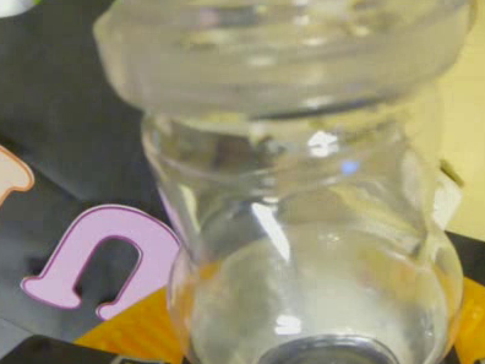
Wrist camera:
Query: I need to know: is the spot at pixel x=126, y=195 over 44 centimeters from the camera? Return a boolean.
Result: True
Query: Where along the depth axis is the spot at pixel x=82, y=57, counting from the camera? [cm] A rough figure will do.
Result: 61 centimeters.
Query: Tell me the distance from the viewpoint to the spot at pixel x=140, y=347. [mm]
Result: 96 millimeters.
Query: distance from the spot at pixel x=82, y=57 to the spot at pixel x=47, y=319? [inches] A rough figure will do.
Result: 22 inches.
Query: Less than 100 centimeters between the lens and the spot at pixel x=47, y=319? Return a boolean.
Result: True
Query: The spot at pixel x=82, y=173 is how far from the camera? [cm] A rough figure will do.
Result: 67 centimeters.
